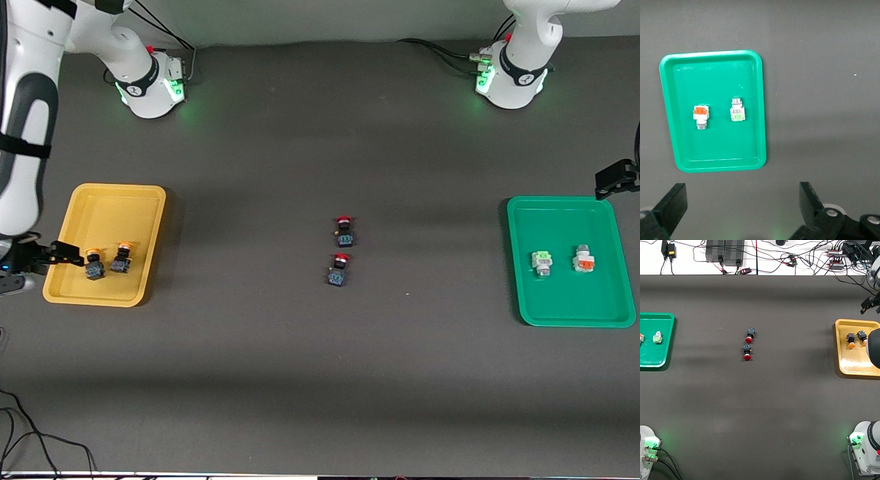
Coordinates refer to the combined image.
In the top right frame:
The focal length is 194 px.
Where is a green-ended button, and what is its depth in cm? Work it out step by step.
Position in the image: (738, 111)
Edges: (735, 98), (738, 121)
Apparent size = √((738 - 735)² + (121 - 98)²) = 23 px
True size ≈ 6.2 cm
Distance from the camera = focal length × true size / apparent size = 194 × 6.2 / 23 = 52.3 cm
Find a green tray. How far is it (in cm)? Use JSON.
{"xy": [720, 145], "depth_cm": 57.5}
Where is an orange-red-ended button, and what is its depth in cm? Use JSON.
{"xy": [700, 115], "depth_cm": 52.3}
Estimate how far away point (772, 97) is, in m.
0.543
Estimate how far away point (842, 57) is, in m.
0.517
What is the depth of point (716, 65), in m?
0.519
